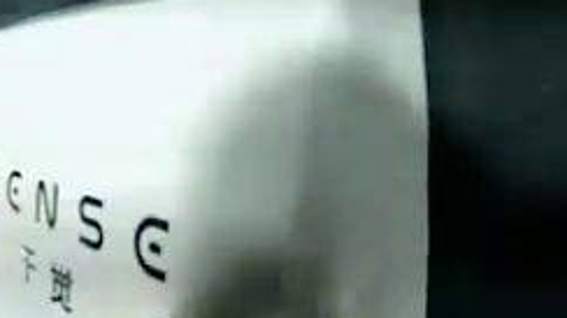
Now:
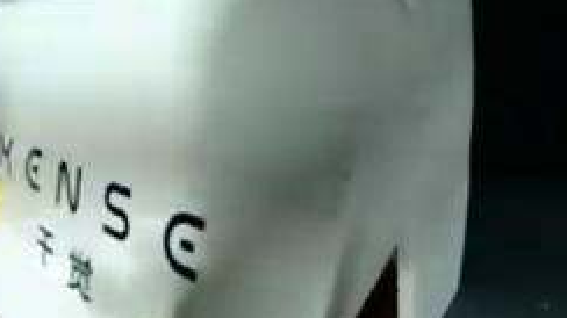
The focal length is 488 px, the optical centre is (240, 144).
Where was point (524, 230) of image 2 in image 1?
[459, 274]
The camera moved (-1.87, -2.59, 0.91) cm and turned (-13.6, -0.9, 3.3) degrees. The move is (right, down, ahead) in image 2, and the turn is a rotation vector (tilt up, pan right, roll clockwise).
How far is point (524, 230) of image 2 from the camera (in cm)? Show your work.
Match in image 1: (459, 274)
Lens distortion: too large to triangulate
Depth: about 14.4 cm
